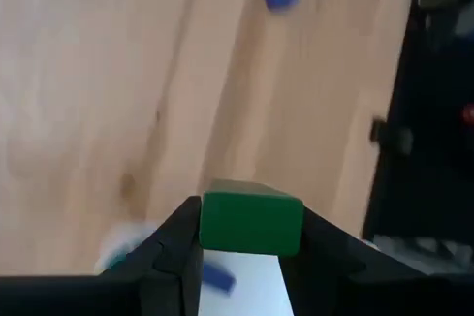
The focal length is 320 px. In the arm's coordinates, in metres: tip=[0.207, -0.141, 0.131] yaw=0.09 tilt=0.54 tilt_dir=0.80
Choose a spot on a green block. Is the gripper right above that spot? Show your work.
Green block: pixel (252, 214)
Where the gripper would land: (144, 183)
Gap right in the picture ≈ -0.016 m, ignoring height (the point only appears right of the landing spot because of the viewpoint)
Gap up in the picture ≈ 0.008 m, ignoring height (the point only appears below the landing spot because of the viewpoint)
Picture right, in the arm's axes = (cos(yaw), sin(yaw)) = (cos(0.09), sin(0.09)) = (0.996, 0.090)
Picture up, in the arm's axes = (-sin(yaw), cos(yaw)) = (-0.090, 0.996)
Move = gap right * picture right + gap up * picture up = -0.016 * (0.996, 0.090) + 0.008 * (-0.090, 0.996) = (-0.017, 0.007) m
Target = tip + move = (0.207, -0.141) + (-0.017, 0.007) = (0.190, -0.134) m
Distance to move = sqrt((-0.017)^2 + 0.007^2) = 0.018 m
Lined up (within 0.02 m)? 0.018 < 0.02, so yes
